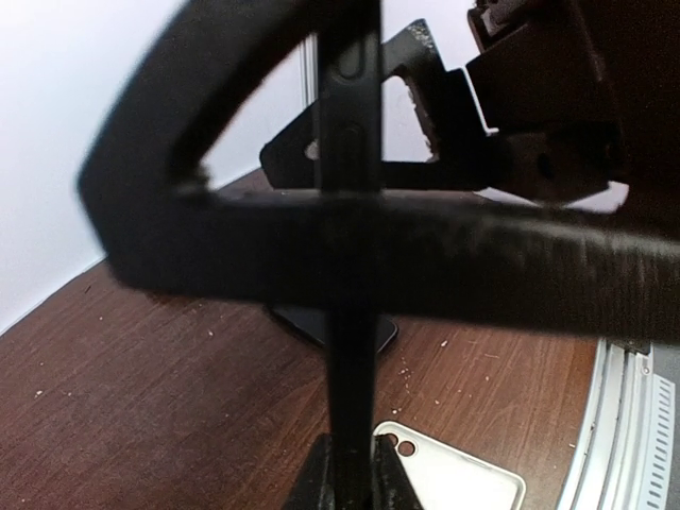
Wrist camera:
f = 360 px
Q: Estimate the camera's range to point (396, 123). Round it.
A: In this image, the depth of point (396, 123) is roughly 76 cm.
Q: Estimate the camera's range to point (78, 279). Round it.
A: In this image, the depth of point (78, 279) is roughly 47 cm.
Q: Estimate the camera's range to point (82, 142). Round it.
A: In this image, the depth of point (82, 142) is roughly 43 cm.
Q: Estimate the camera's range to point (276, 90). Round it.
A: In this image, the depth of point (276, 90) is roughly 74 cm.
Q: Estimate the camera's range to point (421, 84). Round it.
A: In this image, the depth of point (421, 84) is roughly 12 cm.
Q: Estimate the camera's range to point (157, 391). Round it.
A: In this image, the depth of point (157, 391) is roughly 34 cm.
